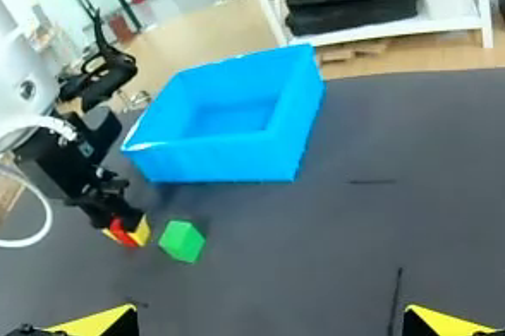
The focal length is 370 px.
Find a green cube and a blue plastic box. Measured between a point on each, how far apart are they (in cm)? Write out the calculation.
Green cube: at (182, 240), depth ~ 35.0 cm
Blue plastic box: at (231, 120), depth ~ 50.5 cm
Difference across the image ~ 14.9 cm
Depth difference = 50.5 - 35.0 = 15.5 cm
Distance = sqrt(difference across the image**2 + depth difference**2) = sqrt(14.9**2 + 15.5**2) = 21.5 cm
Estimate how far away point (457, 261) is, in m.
0.258
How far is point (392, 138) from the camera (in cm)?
37.2
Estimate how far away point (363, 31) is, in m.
1.707
